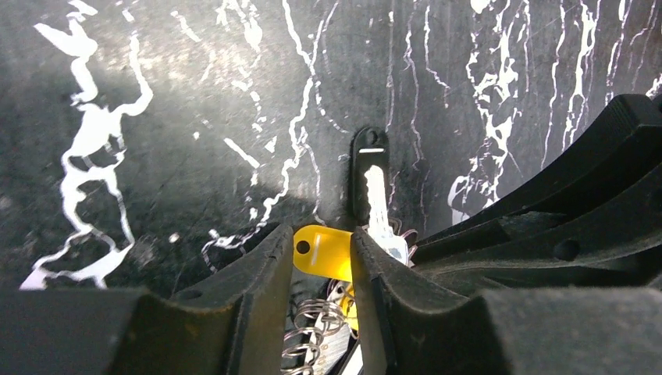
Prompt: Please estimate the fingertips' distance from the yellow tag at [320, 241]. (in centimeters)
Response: roughly 0.5 cm

